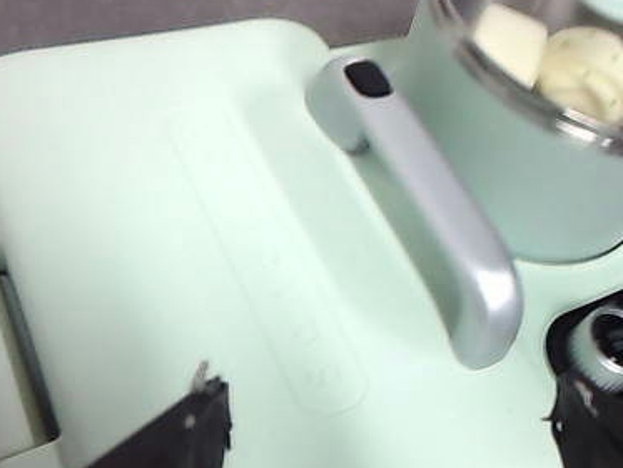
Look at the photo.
How far back from the lens is the surface at <303, 219>?
Answer:
Around 308 mm.
What depth would a depth sensor at the camera report for the surface at <460, 228>?
Answer:
Around 271 mm.
I want to know how far the surface at <563, 363> is from the camera.
Answer:
Around 324 mm.
The surface at <244, 418> — depth?
Answer:
Around 257 mm.
Estimate depth: the surface at <518, 400>.
Answer:
Around 279 mm.
What's the camera's distance to the surface at <20, 390>?
Answer:
Around 267 mm.
Depth to the surface at <221, 30>, please.
Answer:
Around 364 mm.
